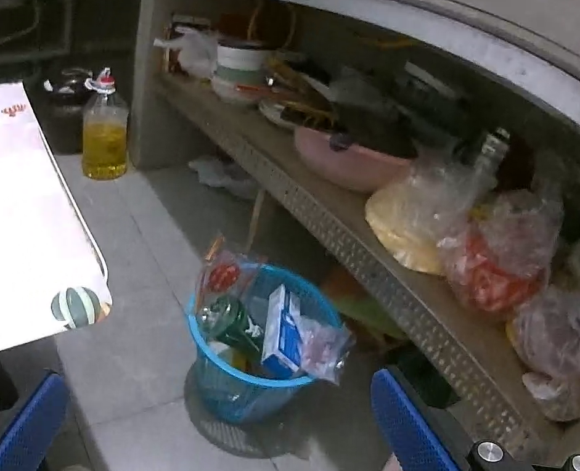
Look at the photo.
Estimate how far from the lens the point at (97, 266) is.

9.0 inches

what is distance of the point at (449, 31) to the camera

13.6 inches

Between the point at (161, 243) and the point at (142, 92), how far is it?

20.1 inches

